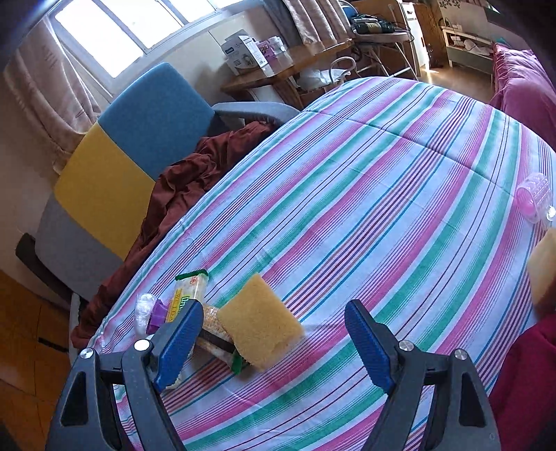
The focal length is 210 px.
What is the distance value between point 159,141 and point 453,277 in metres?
0.916

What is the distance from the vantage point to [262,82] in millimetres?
627

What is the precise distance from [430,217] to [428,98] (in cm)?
28.7

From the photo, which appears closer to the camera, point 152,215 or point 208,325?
point 208,325

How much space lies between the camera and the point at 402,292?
0.156 m

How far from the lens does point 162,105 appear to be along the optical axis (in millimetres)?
627

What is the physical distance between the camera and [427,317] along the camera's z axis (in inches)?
5.26

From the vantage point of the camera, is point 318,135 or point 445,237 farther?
point 318,135

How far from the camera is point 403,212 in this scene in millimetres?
191

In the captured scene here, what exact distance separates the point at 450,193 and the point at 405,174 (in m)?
0.061

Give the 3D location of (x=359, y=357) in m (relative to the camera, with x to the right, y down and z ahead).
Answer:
(0.071, 0.095, 0.147)

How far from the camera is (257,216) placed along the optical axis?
286mm

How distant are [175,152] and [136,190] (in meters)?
0.223

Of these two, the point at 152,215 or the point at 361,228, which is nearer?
the point at 361,228

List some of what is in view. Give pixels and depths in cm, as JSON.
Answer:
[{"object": "yellow sponge", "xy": [259, 321], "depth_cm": 16.3}]

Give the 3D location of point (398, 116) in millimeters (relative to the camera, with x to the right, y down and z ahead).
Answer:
(204, -205, 260)

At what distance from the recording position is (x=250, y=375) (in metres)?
0.182

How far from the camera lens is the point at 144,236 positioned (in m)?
0.521
